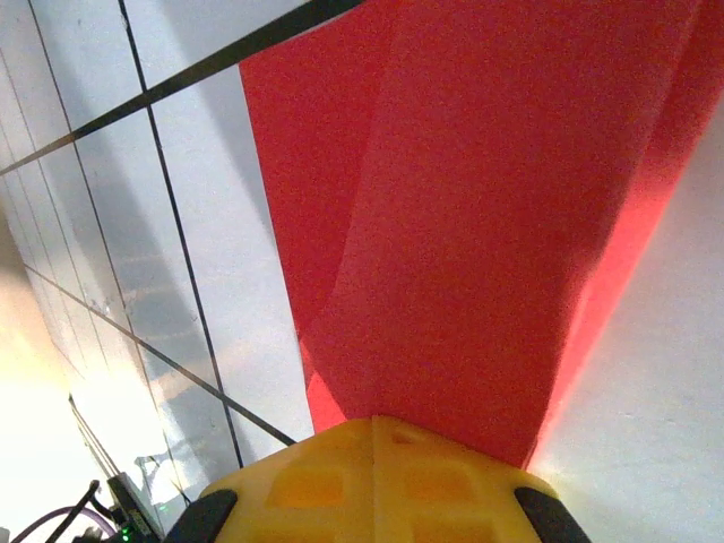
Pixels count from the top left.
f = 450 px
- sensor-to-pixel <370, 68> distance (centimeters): 6.7
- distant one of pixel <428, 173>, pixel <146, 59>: pixel <146, 59>
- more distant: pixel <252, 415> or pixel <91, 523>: pixel <91, 523>
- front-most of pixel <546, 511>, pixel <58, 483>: pixel <546, 511>
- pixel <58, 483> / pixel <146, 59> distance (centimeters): 73.3
